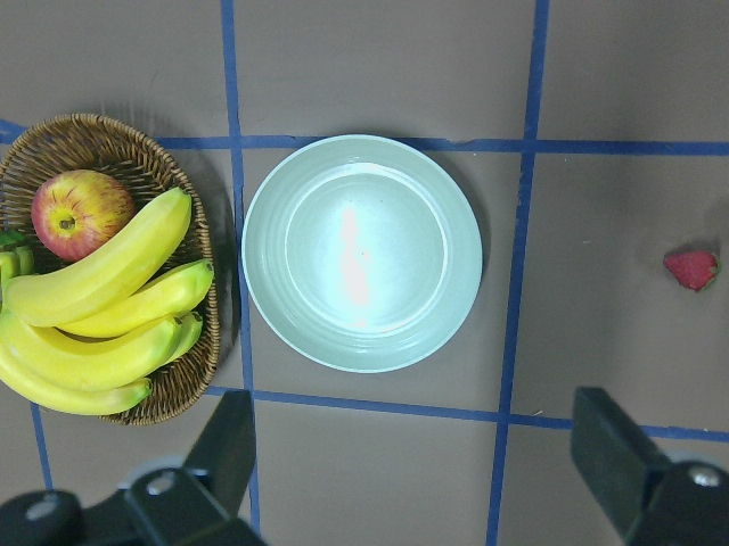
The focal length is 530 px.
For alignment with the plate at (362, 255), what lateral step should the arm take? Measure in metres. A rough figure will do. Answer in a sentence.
The left/right gap between the gripper fingers and the plate at (362, 255) measures 0.03 metres to the left.
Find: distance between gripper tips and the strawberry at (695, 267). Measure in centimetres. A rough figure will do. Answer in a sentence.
Distance from the claw tips to the strawberry at (695, 267) is estimated at 33 centimetres.
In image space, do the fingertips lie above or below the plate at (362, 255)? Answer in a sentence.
The fingertips appear below the plate at (362, 255) in the picture.
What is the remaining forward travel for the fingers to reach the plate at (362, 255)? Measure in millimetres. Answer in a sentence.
In the gripper's forward direction, the gap from the tips to the plate at (362, 255) measures 293 millimetres.
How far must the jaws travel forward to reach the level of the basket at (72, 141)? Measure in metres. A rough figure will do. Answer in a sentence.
The approach-axis offset between the TCP and the basket at (72, 141) is 0.30 metres.
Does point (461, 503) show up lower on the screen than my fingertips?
Yes.
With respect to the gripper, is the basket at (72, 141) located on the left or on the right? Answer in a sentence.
In this image, the basket at (72, 141) sits on the gripper's left.
